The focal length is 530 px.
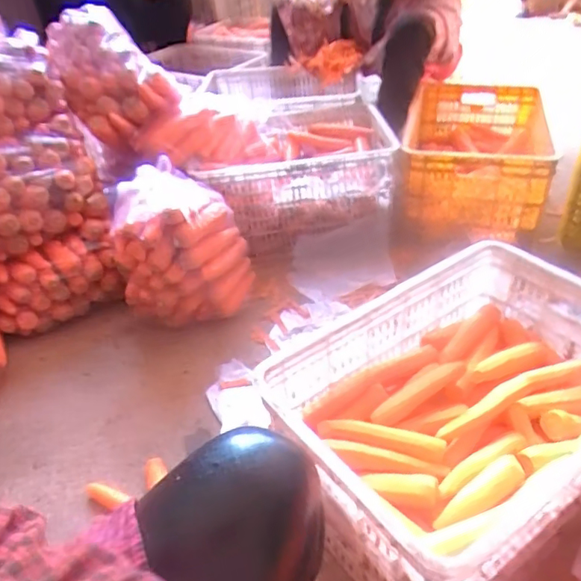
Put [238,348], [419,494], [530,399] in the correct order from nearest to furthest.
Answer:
[419,494] < [530,399] < [238,348]

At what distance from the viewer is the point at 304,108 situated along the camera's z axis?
1.652 m

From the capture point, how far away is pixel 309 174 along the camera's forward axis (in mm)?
1353

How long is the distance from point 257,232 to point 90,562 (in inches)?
44.08

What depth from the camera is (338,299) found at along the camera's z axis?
1293 millimetres

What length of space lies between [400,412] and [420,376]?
0.078 m

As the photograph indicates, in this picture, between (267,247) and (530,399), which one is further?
(267,247)

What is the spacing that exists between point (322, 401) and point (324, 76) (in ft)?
4.427

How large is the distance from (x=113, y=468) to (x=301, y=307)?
54.6cm

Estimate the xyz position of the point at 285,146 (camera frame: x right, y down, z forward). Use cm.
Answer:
(-1.5, -43.6, 160.8)

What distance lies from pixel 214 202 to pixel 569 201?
886 millimetres

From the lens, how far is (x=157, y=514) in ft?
1.414

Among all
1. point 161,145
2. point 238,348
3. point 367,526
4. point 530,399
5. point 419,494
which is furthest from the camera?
point 161,145

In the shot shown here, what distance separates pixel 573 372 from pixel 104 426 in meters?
0.826

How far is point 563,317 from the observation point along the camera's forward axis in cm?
89.5

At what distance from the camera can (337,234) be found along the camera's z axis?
144.4 cm

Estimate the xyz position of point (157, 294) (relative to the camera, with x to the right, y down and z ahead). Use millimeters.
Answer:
(-278, 9, 1107)

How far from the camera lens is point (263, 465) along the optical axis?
1.438 ft

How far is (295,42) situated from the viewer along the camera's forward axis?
1980 millimetres

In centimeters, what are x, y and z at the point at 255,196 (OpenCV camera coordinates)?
(-8.7, -23.0, 130.3)

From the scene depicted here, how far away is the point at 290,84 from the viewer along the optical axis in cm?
192.3

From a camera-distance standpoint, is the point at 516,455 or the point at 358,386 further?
the point at 358,386

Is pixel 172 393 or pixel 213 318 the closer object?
pixel 172 393
